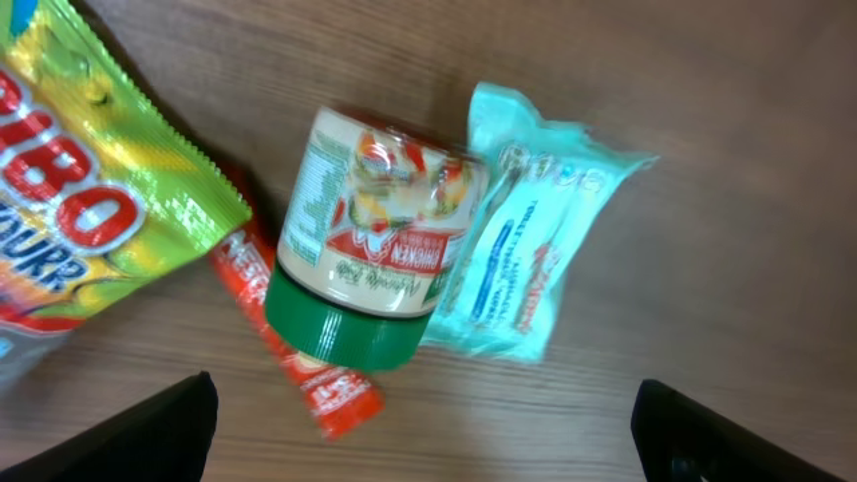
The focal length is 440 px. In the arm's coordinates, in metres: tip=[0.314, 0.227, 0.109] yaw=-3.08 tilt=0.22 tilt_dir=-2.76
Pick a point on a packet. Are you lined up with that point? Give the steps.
Packet: pixel (560, 173)
Spot straight below the gripper: (390, 285)
Offset right in the image: about 0.078 m
Offset up in the image: about 0.027 m
Image right, in the arm's axes = (cos(yaw), sin(yaw)) = (cos(-3.08), sin(-3.08)) = (-0.998, -0.062)
Image up, in the arm's axes = (-sin(yaw), cos(yaw)) = (0.062, -0.998)
Move = offset right * image right + offset up * image up = 0.078 * (-0.998, -0.062) + 0.027 * (0.062, -0.998) = (-0.076, -0.032) m
Goal = tip + move = (0.314, 0.227) + (-0.076, -0.032) = (0.238, 0.195) m
Length of the move = sqrt((-0.076)^2 + (-0.032)^2) = 0.082 m
Lined up (within 0.02 m)? 0.082 >= 0.02, so no
